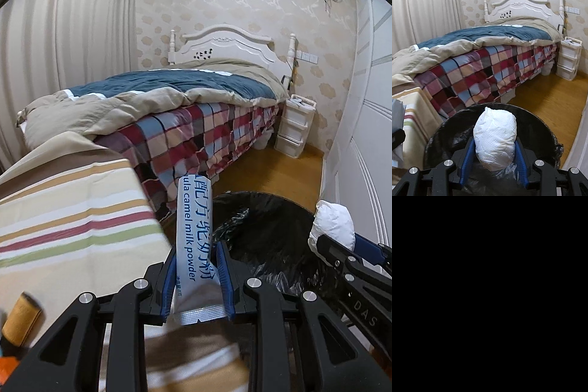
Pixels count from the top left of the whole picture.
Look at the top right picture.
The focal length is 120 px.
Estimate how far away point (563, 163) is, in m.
0.663
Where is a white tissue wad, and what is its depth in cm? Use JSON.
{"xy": [495, 137], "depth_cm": 10.3}
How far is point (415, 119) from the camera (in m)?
0.208
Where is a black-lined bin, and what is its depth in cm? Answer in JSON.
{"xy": [533, 125], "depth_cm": 26.8}
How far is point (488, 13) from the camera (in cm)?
187.5
